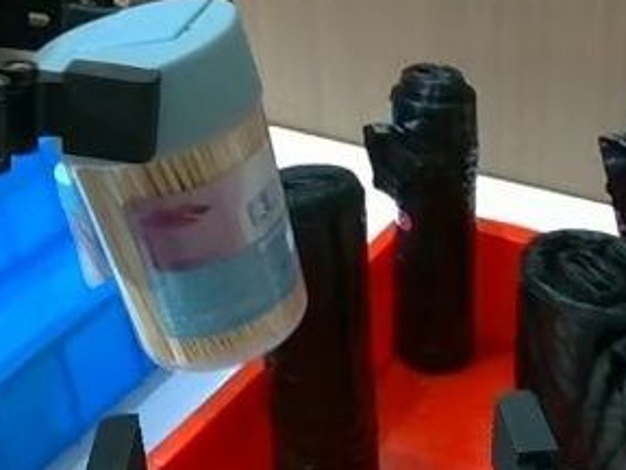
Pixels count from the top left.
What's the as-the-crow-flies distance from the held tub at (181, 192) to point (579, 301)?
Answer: About 4.9 inches, straight-line.
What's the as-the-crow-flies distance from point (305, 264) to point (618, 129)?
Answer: About 13.2 inches, straight-line.
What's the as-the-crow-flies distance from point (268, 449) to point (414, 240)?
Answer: About 4.7 inches, straight-line.
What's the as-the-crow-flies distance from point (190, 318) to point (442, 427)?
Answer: About 9.9 inches, straight-line.
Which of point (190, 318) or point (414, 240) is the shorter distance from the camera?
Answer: Pretty sure it's point (190, 318).
